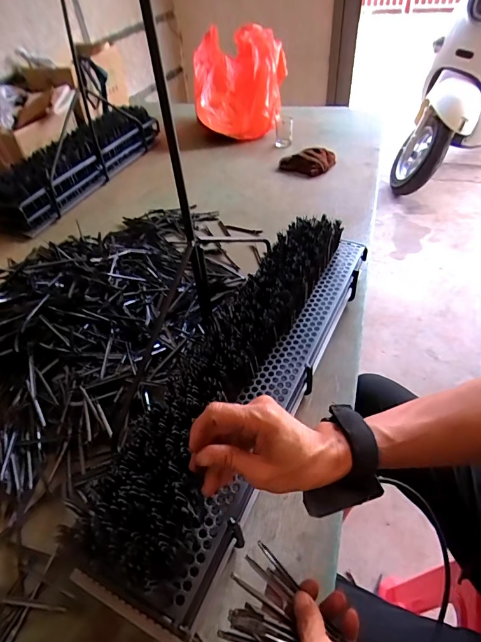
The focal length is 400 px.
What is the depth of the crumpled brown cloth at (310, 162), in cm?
105.4
